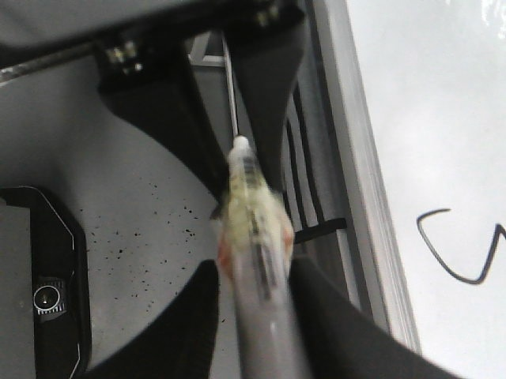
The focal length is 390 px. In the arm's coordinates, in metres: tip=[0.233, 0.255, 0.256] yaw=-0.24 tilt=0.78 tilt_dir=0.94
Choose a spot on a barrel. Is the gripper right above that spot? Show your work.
Barrel: pixel (253, 229)
Where the gripper would land: (258, 286)
Gap right in the picture ~ -0.005 m
Gap up in the picture ~ 0.014 m
Picture right, in the arm's axes = (cos(yaw), sin(yaw)) = (cos(-0.24), sin(-0.24)) = (0.971, -0.238)
Picture up, in the arm's axes = (-sin(yaw), cos(yaw)) = (0.238, 0.971)
Move = gap right * picture right + gap up * picture up = -0.005 * (0.971, -0.238) + 0.014 * (0.238, 0.971) = (-0.002, 0.015) m
Target = tip + move = (0.233, 0.255) + (-0.002, 0.015) = (0.231, 0.270) m
Distance to move = sqrt((-0.002)**2 + 0.015**2) = 0.015 m
Lined up (within 0.02 m)? 0.015 < 0.02, so yes
